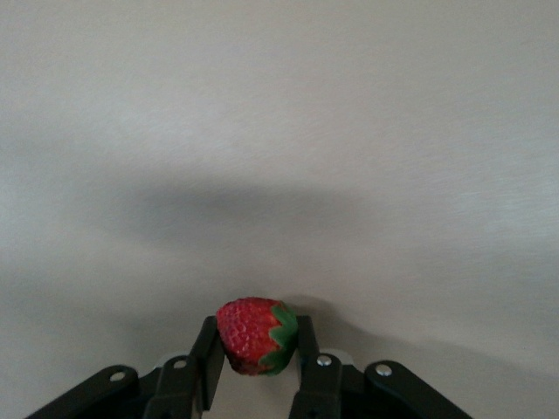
Looking at the picture, what's the actual width of the red strawberry at (x=251, y=333), in millimeters? Roughly is fine. Say it as you would aloud. -> Thirty-two millimetres.
What's the range from the camera to the red strawberry at (x=251, y=333), in millimeters? Roughly is fine. Say it as you would aloud. -> One hundred thirty-five millimetres.
